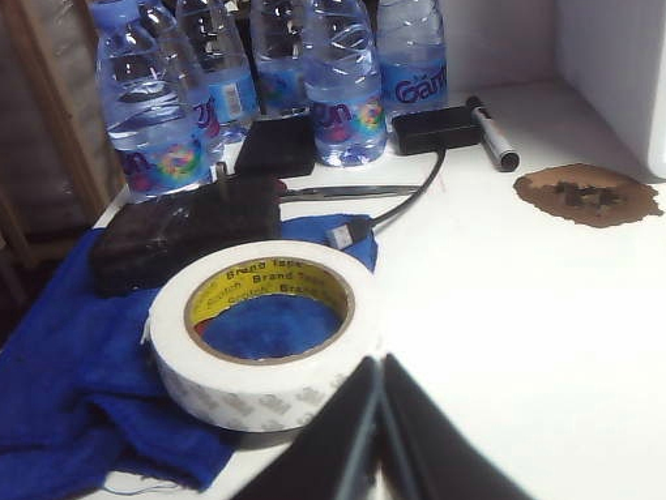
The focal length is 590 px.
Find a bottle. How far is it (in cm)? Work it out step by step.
Location: (149, 122)
Edge pixels: (102, 107), (176, 83)
Size in the image = √((176 - 102)² + (107 - 83)²) = 78 px
Real size ≈ 5.8 cm
Distance = focal length × real size / size in the image = 590 × 5.8 / 78 = 43.9 cm
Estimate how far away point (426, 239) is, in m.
0.416
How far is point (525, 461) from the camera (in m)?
0.264
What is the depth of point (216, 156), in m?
0.559
